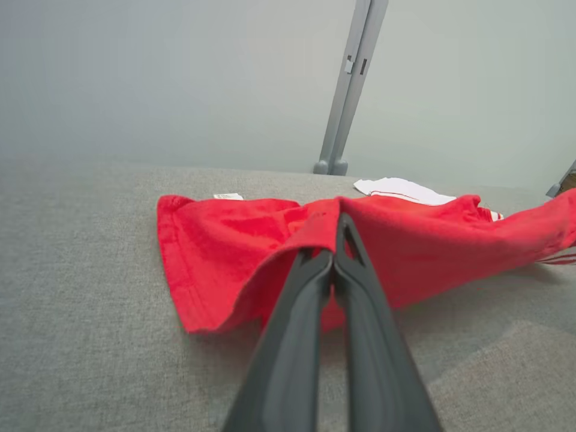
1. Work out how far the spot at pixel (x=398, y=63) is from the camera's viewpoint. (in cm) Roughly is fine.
Depth: 61 centimetres.
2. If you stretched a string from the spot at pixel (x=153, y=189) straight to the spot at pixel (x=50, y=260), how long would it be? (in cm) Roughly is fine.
My estimate is 11 centimetres.
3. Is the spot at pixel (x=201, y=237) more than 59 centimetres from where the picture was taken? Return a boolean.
False
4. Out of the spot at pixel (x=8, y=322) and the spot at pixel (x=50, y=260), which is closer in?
The spot at pixel (x=8, y=322) sits closer.
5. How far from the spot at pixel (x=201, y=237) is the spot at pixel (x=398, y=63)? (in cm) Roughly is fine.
Just about 59 centimetres.
